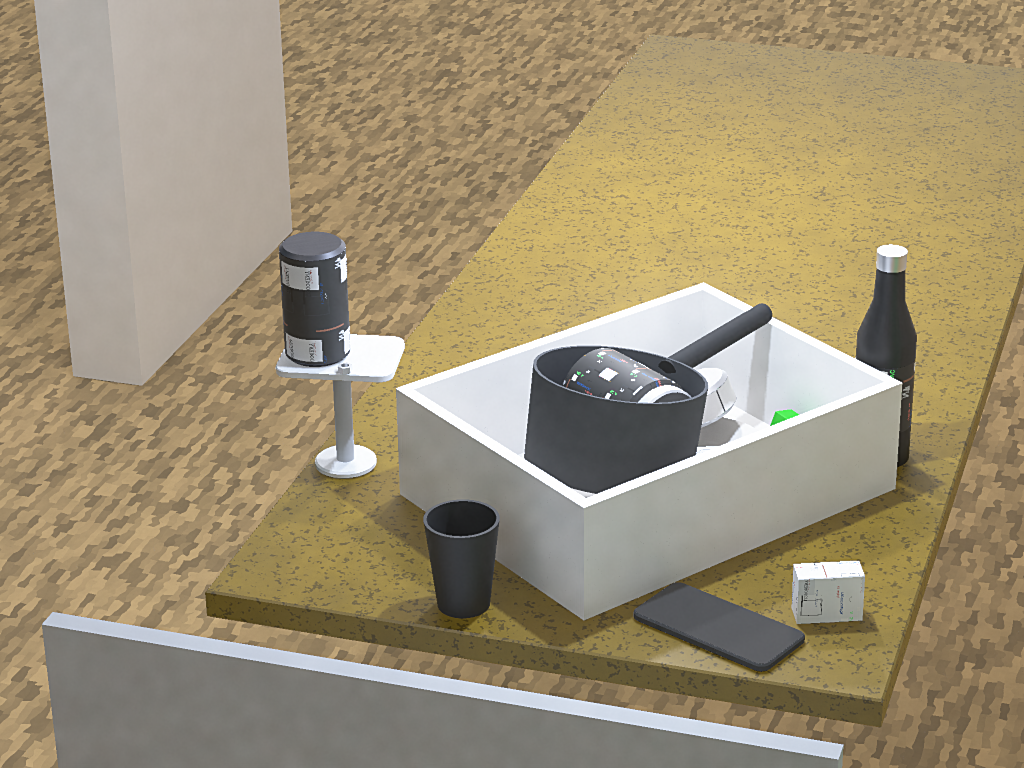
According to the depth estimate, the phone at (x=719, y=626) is 2.30 m from the camera.
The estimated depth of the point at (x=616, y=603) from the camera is 2.35 m.
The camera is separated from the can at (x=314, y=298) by 2.48 m.
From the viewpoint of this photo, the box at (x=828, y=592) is 2.30 m away.
